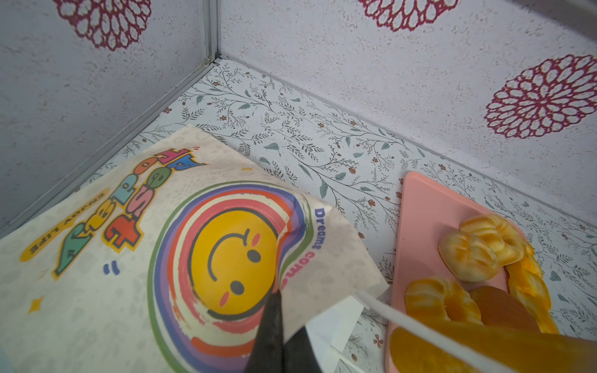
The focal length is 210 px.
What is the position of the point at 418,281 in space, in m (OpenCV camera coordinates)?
(0.207, 0.136, 0.316)

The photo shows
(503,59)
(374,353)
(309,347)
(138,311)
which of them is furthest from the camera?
(503,59)

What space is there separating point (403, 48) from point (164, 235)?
546 millimetres

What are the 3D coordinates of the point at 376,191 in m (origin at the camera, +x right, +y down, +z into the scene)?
(0.194, 0.013, 0.423)

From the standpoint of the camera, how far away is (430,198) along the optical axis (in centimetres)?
44.1

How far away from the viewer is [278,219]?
5.13 inches

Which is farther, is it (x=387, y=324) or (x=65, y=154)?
(x=65, y=154)

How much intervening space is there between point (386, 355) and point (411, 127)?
1.617ft

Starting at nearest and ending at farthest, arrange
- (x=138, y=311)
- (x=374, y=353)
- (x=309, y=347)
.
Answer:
1. (x=309, y=347)
2. (x=138, y=311)
3. (x=374, y=353)

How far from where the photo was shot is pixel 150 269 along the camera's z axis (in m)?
0.130

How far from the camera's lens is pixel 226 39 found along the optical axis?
1.838ft

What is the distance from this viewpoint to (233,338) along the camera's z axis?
102 mm

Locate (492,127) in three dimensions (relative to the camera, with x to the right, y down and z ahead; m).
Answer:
(0.496, -0.126, 0.491)

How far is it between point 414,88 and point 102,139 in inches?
26.11

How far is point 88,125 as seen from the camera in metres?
0.355

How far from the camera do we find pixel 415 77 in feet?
1.555

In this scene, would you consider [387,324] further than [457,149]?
No

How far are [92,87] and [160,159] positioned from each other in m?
0.258

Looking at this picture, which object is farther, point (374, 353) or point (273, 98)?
point (273, 98)

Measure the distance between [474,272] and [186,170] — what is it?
446 mm

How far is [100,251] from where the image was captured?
15.4 centimetres

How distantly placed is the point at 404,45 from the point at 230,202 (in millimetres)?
507

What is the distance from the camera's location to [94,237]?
16.4 cm
